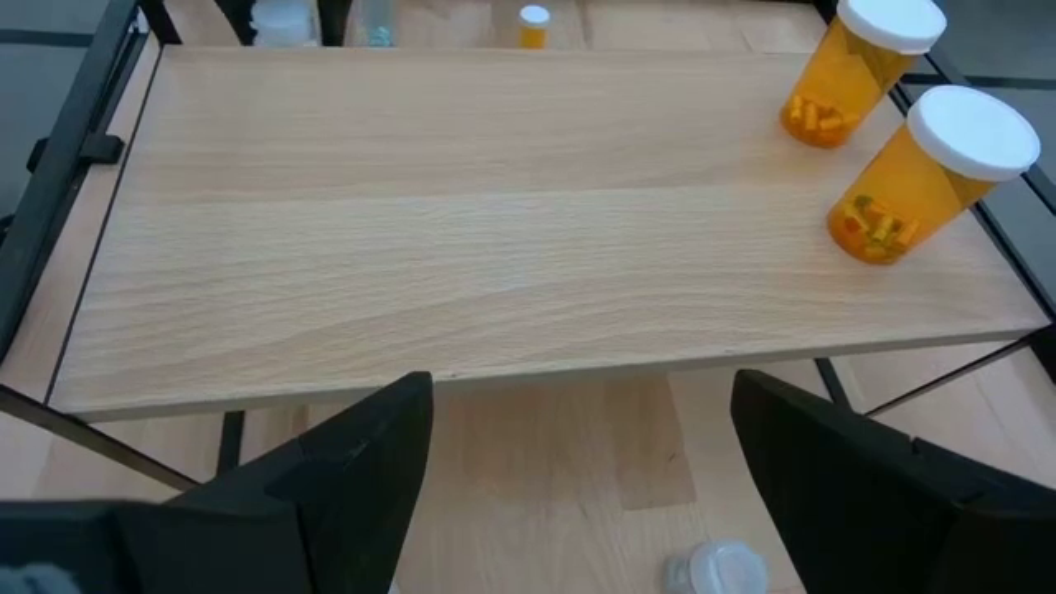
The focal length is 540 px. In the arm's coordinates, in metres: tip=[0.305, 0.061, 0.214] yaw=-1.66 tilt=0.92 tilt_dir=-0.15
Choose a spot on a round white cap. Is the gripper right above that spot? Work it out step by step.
Round white cap: pixel (969, 131)
Where the gripper would land: (518, 542)
Offset right in the image ≈ 0.151 m
Offset up in the image ≈ 0.112 m
Image right, in the arm's axes = (cos(yaw), sin(yaw)) = (cos(-1.66), sin(-1.66)) = (-0.089, -0.996)
Image up, in the arm's axes = (-sin(yaw), cos(yaw)) = (0.996, -0.089)
Move = offset right * image right + offset up * image up = 0.151 * (-0.089, -0.996) + 0.112 * (0.996, -0.089) = (0.098, -0.160) m
Goal = tip + move = (0.305, 0.061) + (0.098, -0.160) = (0.403, -0.099) m
Distance to move = sqrt(0.098^2 + (-0.160)^2) = 0.188 m
Lined up (within 0.02 m)? 0.188 >= 0.02, so no
